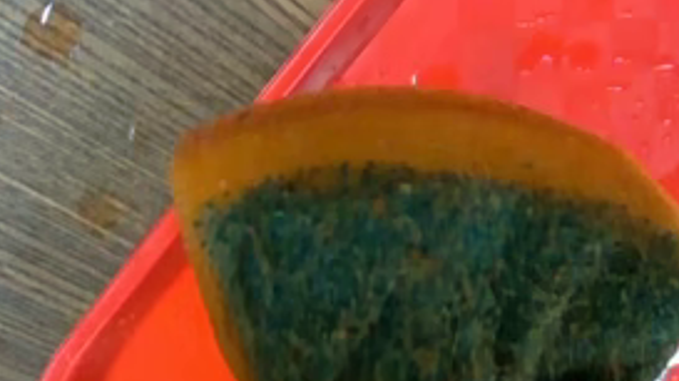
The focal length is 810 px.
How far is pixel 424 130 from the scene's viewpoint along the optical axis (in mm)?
88

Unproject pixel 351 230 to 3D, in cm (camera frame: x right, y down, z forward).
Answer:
(0.1, 0.4, 8.3)

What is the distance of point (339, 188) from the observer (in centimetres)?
8.4

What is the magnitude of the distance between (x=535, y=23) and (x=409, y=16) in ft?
0.096

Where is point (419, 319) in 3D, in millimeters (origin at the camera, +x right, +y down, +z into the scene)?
(8, 13, 80)

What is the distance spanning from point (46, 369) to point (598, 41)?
0.453 ft

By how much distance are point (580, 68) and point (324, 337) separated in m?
0.121

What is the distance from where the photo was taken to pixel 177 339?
172mm

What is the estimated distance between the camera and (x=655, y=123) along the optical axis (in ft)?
0.619

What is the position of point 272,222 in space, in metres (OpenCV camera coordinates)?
(-0.007, 0.003, 0.085)

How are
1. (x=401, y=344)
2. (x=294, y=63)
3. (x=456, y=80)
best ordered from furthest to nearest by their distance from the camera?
(x=456, y=80)
(x=294, y=63)
(x=401, y=344)

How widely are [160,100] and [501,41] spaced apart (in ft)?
0.236

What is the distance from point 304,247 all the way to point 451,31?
9.9 centimetres

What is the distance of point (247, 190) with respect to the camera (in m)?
0.086

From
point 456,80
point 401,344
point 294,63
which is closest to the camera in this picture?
point 401,344

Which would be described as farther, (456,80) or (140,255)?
(456,80)

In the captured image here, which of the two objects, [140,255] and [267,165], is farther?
[140,255]

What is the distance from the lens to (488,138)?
8.8 cm

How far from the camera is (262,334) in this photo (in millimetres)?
84

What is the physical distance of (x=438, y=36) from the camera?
6.69 inches

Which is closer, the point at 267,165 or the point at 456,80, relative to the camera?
the point at 267,165

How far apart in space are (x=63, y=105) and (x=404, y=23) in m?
0.068

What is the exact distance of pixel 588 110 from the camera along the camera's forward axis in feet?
0.601
